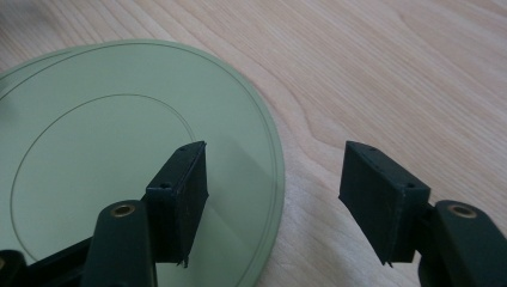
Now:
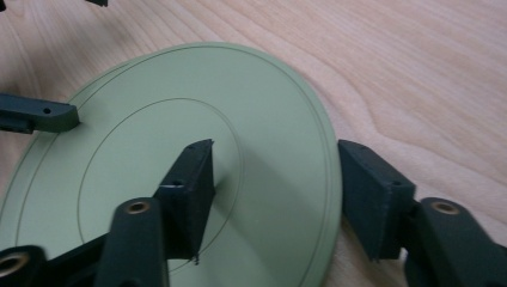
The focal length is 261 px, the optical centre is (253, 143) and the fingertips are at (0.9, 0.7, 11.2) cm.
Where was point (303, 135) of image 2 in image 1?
[253, 137]
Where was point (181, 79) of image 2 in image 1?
[133, 76]
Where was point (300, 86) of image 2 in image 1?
[250, 92]
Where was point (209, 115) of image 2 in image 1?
[164, 114]
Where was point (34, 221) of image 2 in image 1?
out of view
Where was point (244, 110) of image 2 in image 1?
[199, 112]
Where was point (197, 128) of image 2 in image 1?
[153, 126]
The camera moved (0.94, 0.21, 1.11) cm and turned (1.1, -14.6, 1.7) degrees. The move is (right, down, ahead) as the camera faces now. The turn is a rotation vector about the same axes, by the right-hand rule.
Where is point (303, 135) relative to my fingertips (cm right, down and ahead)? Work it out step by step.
Match in image 1: (253, 137)
Lens distortion: small
Corrected for the turn = (253, 137) rotated by (-1.1, 14.6, -1.7) degrees = (321, 141)
Shift in x = 321 - 303 = 18 px
Pixels from centre = 321 - 253 = 68 px
Depth = (focal length · move right - pixels from centre · move ahead) / shift = (261 · 0.94 - 68 · 1.11) / 18 = (245.34 - 75.48) / 18 = 169.86 / 18 = 9.4 cm
Right of the camera = (x - centre x) · depth / focal length = (303 - 253) · 9.4 / 261 = 1.8 cm
Down from the camera = (y - centre y) · depth / focal length = (135 - 143) · 9.4 / 261 = -0.3 cm
From the fingertips = (right, down, depth) - fingertips = (1.8, -0.3, 9.4) - (0.9, 0.7, 11.2) = (0.9, -1.0, -1.8) cm
Is that point where the fingertips would close? maybe
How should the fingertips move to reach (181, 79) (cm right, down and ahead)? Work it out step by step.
Match in image 1: (133, 76)
Lens distortion: small
Corrected for the turn = (133, 76) rotated by (-1.1, 14.6, -1.7) degrees = (205, 89)
Shift in x = 205 - 181 = 24 px
Pixels from centre = 205 - 253 = -48 px
Depth = (focal length · move right - pixels from centre · move ahead) / shift = (261 · 0.94 - (-48) · 1.11) / 24 = (245.34 - (-53.28)) / 24 = 298.62 / 24 = 12.4 cm
Right of the camera = (x - centre x) · depth / focal length = (181 - 253) · 12.4 / 261 = -3.4 cm
Down from the camera = (y - centre y) · depth / focal length = (79 - 143) · 12.4 / 261 = -3.0 cm
From the fingertips = (right, down, depth) - fingertips = (-3.4, -3.0, 12.4) - (0.9, 0.7, 11.2) = (-4.3, -3.7, 1.2) cm
Is that point where the fingertips would close? no
